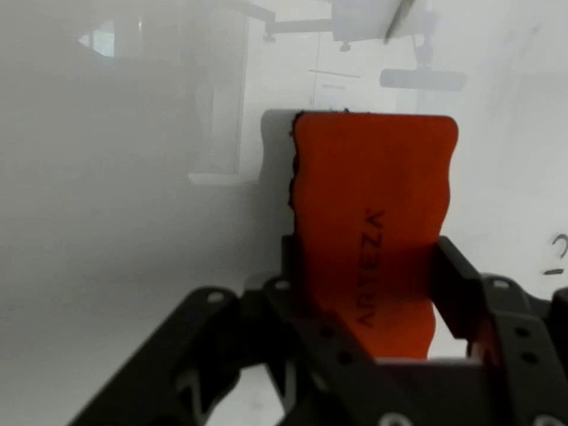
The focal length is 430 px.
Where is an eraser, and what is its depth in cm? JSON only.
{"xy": [375, 172], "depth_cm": 14.6}
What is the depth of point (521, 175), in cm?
23.7
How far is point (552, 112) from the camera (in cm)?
23.7
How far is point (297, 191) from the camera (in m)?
0.147
